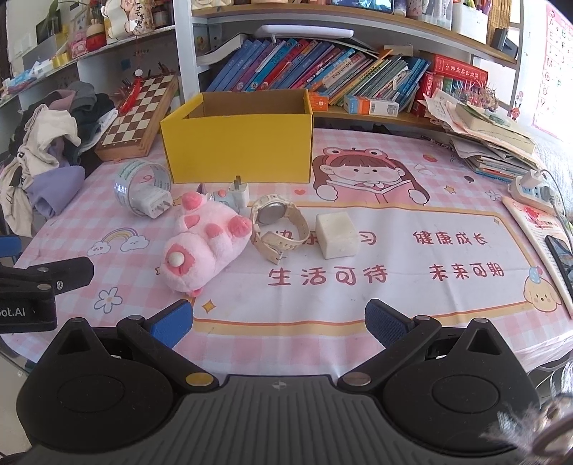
**Question:** Compare the depth of the surface at column 323, row 167 and the surface at column 215, row 114; which is closer to the camera? Tell me briefly.
**Answer:** The surface at column 323, row 167 is nearer.

**Question:** Looking at this photo, what's the depth of the surface at column 131, row 99 (millimeters)? Tell me briefly.
**Answer:** 570 mm or so.

**Question:** What is the distance between the camera and the surface at column 370, row 95 (millimeters)? Tell me briefly.
**Answer:** Estimated at 641 mm.

**Question:** distance from camera to the surface at column 202, row 333 (millimeters)? Tell me briefly.
**Answer:** The camera is 242 mm from the surface at column 202, row 333.

